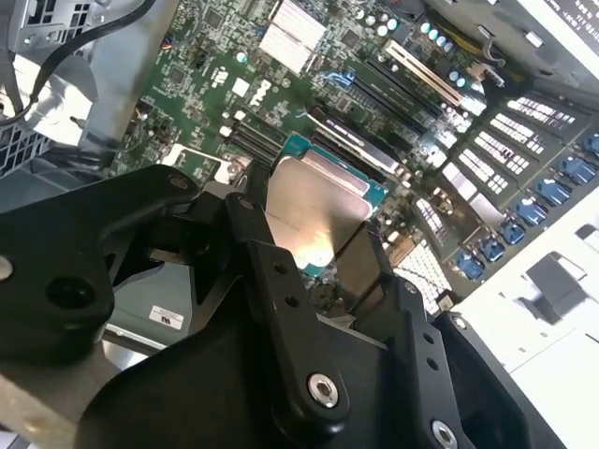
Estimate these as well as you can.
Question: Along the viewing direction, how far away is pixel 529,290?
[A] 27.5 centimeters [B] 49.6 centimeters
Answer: B

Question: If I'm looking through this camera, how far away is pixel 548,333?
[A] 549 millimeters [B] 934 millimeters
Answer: A

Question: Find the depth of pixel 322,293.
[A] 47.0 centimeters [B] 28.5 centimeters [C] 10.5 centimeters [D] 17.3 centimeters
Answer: A

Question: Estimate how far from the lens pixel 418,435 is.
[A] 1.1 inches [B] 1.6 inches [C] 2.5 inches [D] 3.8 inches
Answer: C

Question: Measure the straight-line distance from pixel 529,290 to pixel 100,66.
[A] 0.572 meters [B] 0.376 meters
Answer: A

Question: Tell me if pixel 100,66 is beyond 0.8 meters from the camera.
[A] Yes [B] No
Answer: B

